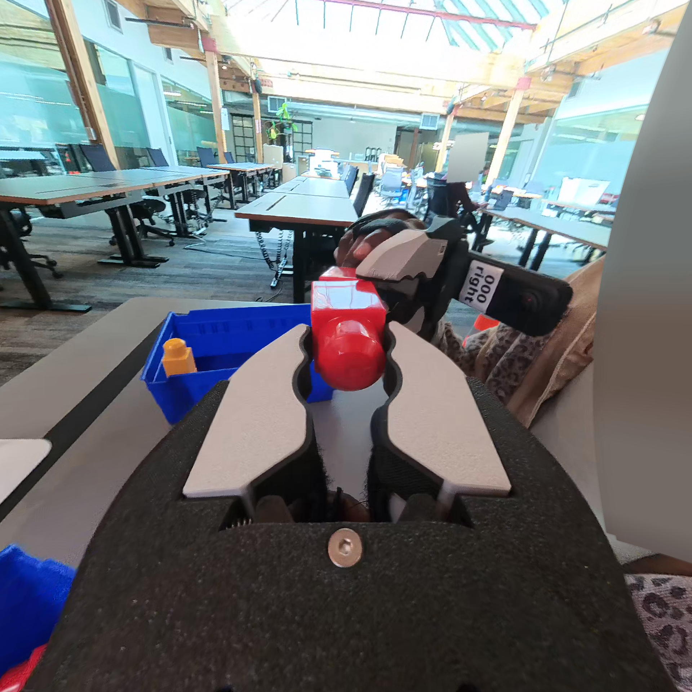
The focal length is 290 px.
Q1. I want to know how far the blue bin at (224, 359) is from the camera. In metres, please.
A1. approximately 0.61 m

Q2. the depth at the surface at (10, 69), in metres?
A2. approximately 3.64 m

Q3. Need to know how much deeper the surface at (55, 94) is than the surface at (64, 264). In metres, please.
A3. approximately 1.36 m

